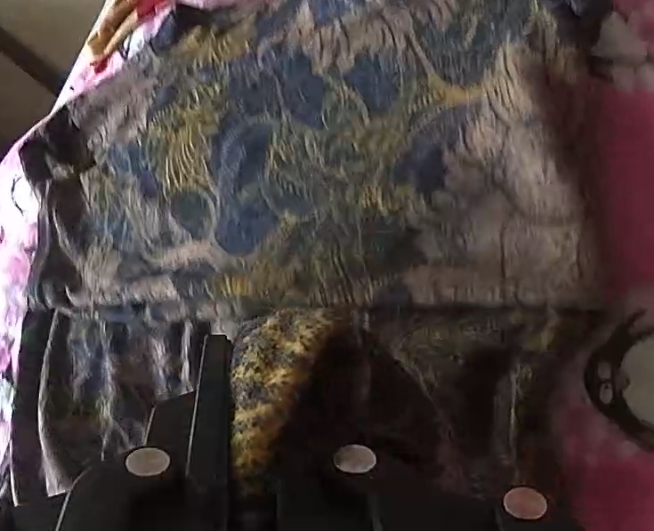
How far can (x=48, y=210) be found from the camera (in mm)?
408

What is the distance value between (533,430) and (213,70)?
11.14 inches

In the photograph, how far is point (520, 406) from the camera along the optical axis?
182 millimetres

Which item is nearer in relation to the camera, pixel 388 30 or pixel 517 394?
pixel 517 394

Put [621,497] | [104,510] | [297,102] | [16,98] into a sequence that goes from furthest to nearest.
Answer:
1. [16,98]
2. [297,102]
3. [621,497]
4. [104,510]

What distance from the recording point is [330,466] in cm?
8.6

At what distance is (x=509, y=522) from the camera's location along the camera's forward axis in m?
0.073

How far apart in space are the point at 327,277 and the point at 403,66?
102mm

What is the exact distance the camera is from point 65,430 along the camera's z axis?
0.319 metres

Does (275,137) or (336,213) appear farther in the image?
(275,137)

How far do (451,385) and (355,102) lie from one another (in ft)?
0.462

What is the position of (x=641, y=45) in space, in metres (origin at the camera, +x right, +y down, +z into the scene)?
(0.136, -0.086, 0.190)

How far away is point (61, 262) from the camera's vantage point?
397mm

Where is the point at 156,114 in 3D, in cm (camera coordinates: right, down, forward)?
(-11.9, -10.7, 36.3)

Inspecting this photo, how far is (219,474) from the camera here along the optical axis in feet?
0.275

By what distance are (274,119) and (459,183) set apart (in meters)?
0.128

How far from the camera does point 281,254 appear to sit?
26.5cm

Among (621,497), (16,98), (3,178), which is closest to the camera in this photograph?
(621,497)

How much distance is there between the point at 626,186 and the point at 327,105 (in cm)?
15.1

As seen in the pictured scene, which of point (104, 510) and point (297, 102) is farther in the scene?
point (297, 102)

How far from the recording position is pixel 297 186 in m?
0.273

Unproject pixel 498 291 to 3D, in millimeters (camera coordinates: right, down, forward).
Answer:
(58, 9, 179)

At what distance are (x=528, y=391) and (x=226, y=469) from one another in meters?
0.133
